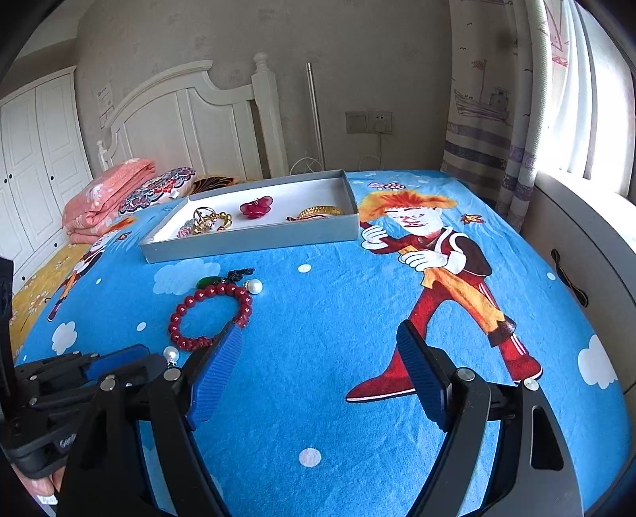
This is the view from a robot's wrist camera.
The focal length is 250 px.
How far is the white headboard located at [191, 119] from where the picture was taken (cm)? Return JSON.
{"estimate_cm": 89.5}
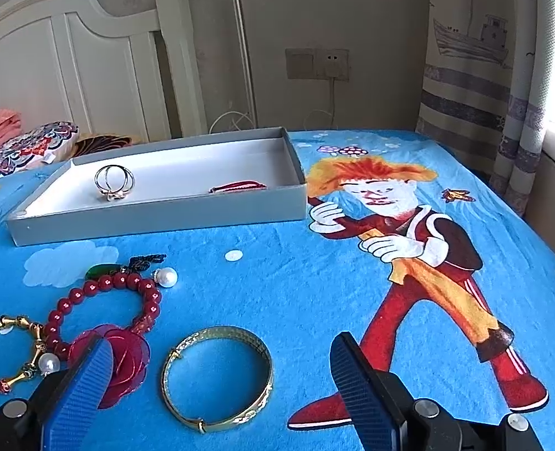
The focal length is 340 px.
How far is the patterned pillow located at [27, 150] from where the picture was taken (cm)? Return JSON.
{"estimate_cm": 70.2}
